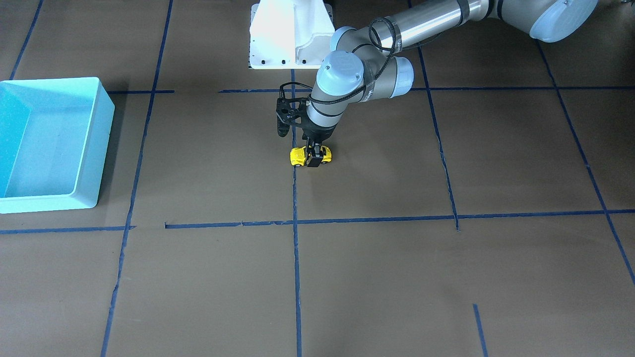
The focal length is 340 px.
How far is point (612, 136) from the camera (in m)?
0.976
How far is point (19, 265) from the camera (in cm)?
76.7
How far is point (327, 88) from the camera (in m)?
0.614
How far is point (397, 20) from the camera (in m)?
0.737
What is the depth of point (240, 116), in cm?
95.5
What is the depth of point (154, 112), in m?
0.943
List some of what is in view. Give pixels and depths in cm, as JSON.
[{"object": "turquoise plastic bin", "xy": [56, 134], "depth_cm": 89.6}]
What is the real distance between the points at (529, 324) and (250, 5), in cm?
118.4
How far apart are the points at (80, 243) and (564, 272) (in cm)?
113.5
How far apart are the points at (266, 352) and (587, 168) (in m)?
0.952
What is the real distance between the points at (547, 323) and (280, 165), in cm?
71.7
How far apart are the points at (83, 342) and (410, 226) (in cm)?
75.6
